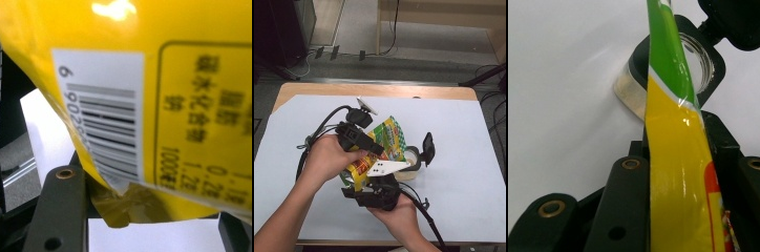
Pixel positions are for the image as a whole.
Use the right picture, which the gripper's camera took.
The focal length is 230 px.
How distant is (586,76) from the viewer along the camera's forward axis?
0.818 feet

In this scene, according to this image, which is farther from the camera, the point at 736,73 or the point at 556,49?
the point at 736,73

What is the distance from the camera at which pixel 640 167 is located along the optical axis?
0.252 feet

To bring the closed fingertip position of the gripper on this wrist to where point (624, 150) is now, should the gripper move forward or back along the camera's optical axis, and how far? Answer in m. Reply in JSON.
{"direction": "forward", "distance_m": 0.140}

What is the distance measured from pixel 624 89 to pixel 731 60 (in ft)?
0.575

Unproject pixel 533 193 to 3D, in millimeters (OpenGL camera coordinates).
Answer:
(-92, -63, -220)

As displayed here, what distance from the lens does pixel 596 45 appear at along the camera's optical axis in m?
0.257

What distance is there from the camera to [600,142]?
24.4 cm

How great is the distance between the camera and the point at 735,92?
0.998 ft

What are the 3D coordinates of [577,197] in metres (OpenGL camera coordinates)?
(-0.055, -0.071, -0.230)

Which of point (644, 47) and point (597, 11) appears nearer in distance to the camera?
point (644, 47)

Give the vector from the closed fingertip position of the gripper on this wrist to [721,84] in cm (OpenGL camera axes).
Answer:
(9.8, 5.8, -18.9)

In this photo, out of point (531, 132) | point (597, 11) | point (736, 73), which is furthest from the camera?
point (736, 73)

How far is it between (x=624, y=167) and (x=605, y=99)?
0.598 ft

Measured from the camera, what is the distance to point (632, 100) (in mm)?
234

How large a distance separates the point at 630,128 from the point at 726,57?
174mm

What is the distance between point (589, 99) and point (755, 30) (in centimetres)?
16.9

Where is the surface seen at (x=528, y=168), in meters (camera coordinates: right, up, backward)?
(-0.097, -0.040, -0.222)

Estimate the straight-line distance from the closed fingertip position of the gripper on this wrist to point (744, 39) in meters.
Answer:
0.131

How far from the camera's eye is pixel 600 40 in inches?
10.20

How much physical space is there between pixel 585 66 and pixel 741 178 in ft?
0.707

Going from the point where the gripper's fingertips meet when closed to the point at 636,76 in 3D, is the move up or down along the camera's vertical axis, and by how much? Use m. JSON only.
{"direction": "up", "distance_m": 0.042}

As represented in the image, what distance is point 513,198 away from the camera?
215 mm

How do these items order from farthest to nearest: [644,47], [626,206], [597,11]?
[597,11] → [644,47] → [626,206]

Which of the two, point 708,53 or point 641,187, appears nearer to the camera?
point 641,187

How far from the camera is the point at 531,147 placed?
8.87 inches

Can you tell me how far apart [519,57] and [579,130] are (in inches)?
3.60
